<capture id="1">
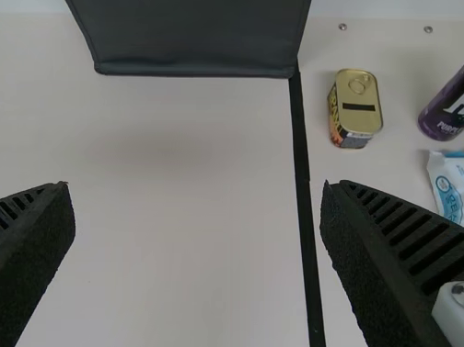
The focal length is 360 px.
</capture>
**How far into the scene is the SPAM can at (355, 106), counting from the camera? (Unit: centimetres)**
46.9

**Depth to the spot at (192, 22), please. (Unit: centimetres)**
44.6

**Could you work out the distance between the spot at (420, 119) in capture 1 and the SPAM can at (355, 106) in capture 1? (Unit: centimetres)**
11.4

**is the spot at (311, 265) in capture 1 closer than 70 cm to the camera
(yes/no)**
yes

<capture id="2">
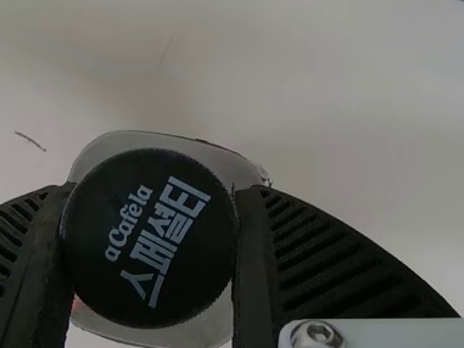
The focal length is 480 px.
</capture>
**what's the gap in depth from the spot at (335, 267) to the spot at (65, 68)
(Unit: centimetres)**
19.8

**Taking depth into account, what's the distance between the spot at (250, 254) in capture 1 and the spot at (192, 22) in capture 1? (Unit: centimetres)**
29.4

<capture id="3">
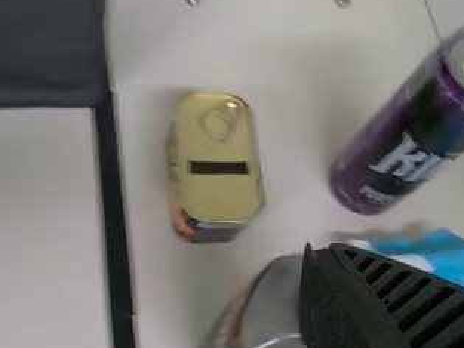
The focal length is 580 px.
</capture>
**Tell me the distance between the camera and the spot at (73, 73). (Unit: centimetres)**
42.3

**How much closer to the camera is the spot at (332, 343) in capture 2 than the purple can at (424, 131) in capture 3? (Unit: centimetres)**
31.1

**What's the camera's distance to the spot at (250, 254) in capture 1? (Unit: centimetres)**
43.2

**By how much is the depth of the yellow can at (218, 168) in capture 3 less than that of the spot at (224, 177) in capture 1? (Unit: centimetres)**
6.8

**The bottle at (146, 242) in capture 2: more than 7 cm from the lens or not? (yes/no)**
yes

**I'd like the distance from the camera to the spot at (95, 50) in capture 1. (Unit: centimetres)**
49.3

